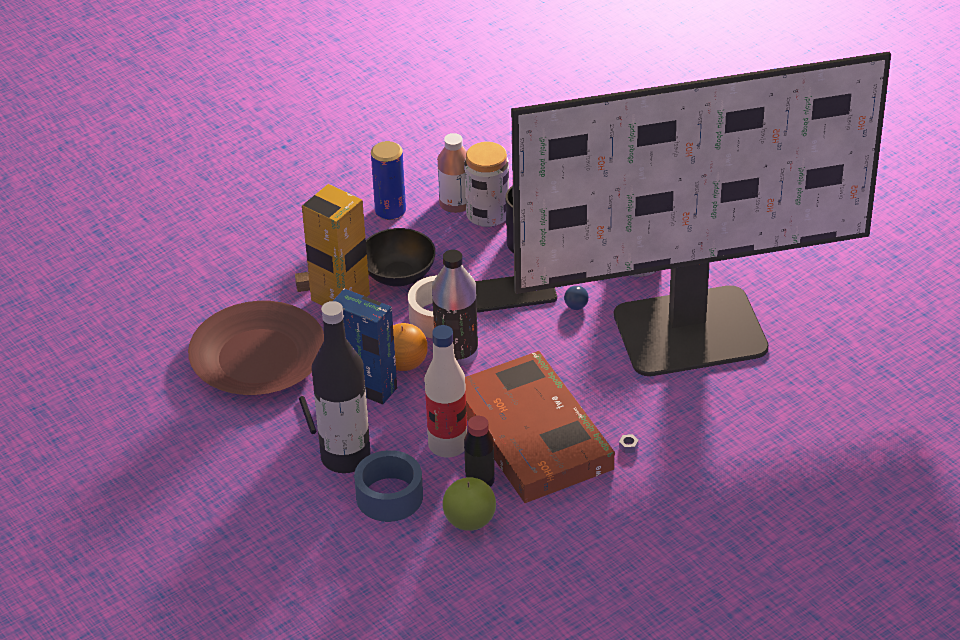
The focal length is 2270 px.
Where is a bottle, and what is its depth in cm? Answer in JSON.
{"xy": [445, 397], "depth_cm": 335.0}
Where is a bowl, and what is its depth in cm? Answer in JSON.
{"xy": [399, 256], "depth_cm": 376.9}
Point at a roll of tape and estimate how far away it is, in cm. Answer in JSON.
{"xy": [385, 470], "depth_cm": 339.5}
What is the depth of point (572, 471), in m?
3.37
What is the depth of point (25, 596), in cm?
325.4
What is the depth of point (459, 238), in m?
3.81
